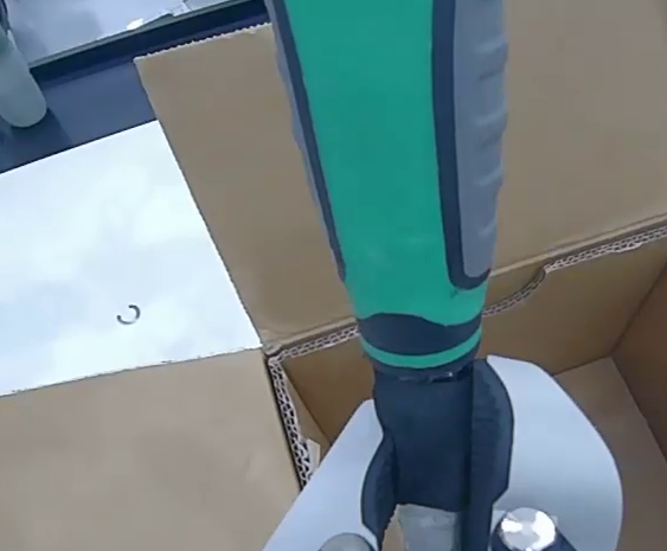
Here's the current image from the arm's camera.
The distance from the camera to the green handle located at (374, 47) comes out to 6.9 cm.
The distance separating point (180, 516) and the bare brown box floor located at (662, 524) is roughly 29.7 cm.
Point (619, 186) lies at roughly 26.6 cm from the camera.
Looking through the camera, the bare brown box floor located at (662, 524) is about 32.4 cm away.
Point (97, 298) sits 51.3 cm from the camera.
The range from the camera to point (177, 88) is 23.1 cm.
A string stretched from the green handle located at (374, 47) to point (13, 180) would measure 61.4 cm.
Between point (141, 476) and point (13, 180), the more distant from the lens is point (13, 180).
